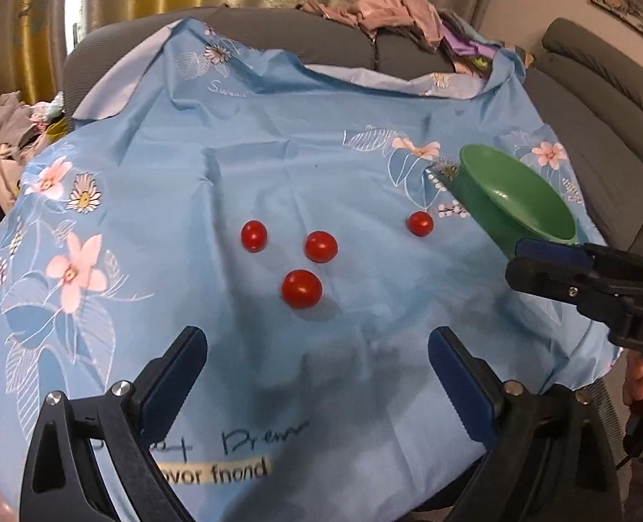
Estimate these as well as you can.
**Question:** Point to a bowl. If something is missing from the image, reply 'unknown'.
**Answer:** [503, 181]

